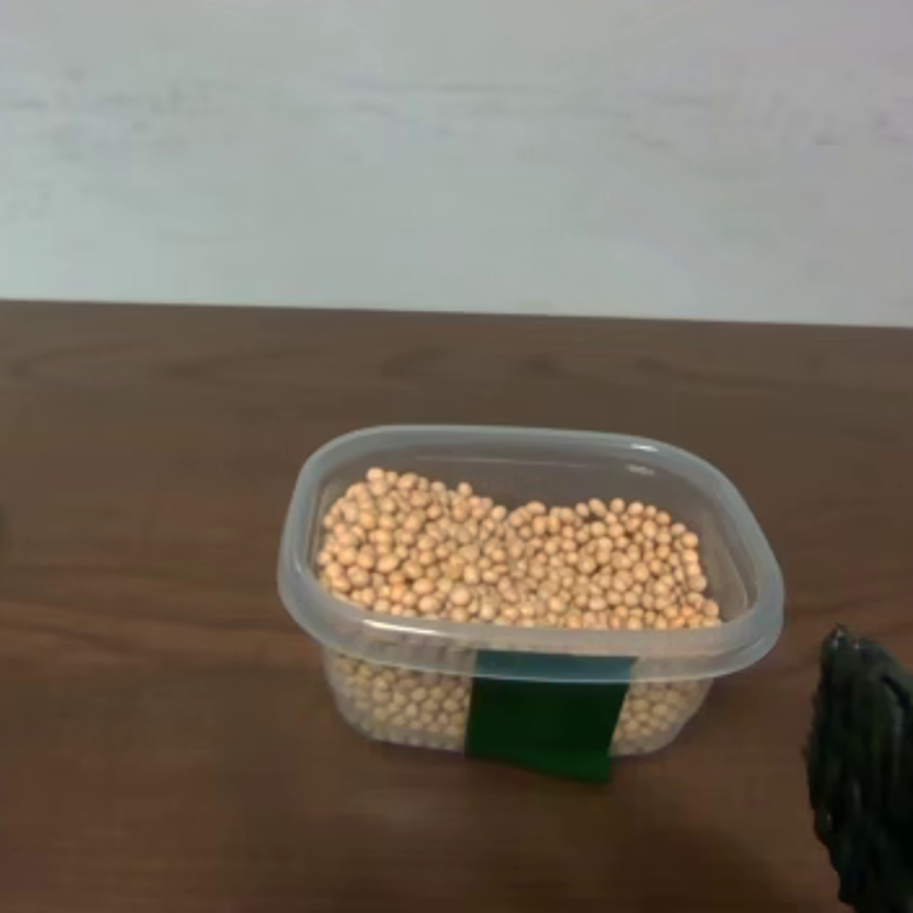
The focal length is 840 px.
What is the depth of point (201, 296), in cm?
62.2
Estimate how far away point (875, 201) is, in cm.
57.4
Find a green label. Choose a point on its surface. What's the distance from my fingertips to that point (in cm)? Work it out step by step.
Where the fingertips would meet: pixel (371, 750), depth ~ 9.5 cm
Green label: pixel (540, 722), depth ~ 27.1 cm
Forward = object depth - fingertip depth = 27.1 - 9.5 = 17.6 cm
Right of the fingertips ~ 5.4 cm
Down from the fingertips ~ 5.6 cm
Distance = sqrt(forward**2 + right**2 + down**2) = sqrt(17.6**2 + 5.4**2 + 5.6**2) = 19.2 cm
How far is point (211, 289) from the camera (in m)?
0.62
